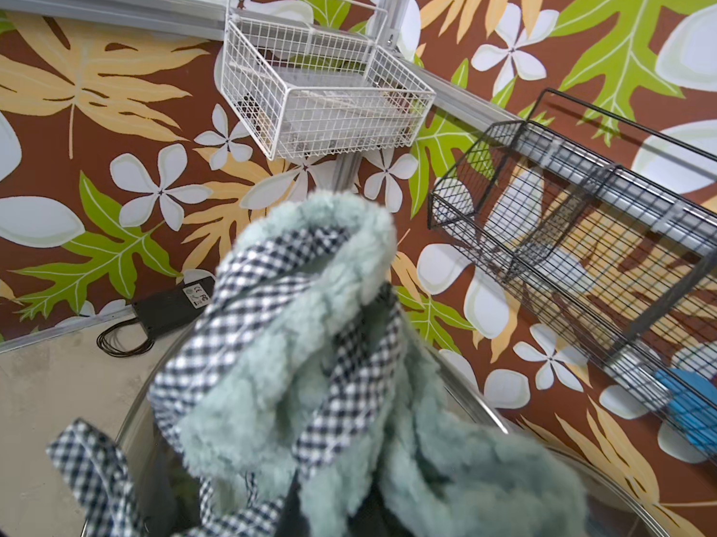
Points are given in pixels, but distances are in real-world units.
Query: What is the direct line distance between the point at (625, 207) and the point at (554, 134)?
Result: About 106 millimeters.
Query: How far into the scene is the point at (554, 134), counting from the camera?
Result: Close to 407 millimeters.
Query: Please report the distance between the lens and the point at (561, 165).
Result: 411 millimeters from the camera.
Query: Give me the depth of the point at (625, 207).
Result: 380 millimeters from the camera.
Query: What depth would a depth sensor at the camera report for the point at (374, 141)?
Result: It's roughly 479 millimeters from the lens.
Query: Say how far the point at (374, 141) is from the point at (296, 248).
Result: Somewhere around 439 millimeters.
